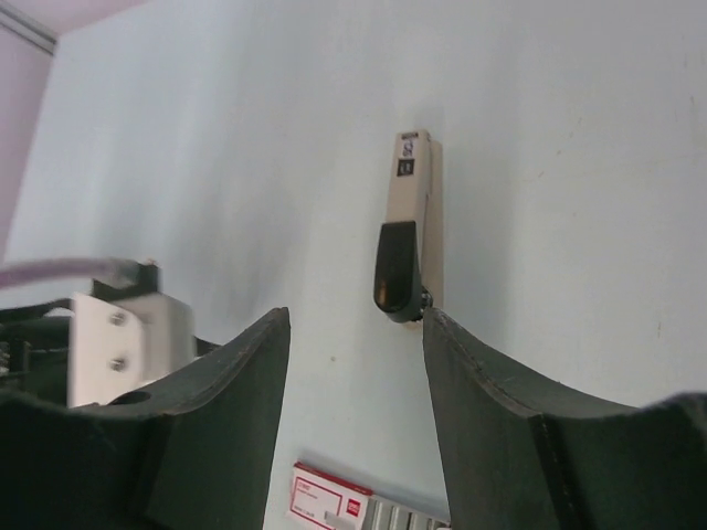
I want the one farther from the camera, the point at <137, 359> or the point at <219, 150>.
point at <219, 150>
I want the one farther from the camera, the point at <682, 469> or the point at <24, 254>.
point at <24, 254>
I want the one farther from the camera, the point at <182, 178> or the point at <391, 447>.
point at <182, 178>
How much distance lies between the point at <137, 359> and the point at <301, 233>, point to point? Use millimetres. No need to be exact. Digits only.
224
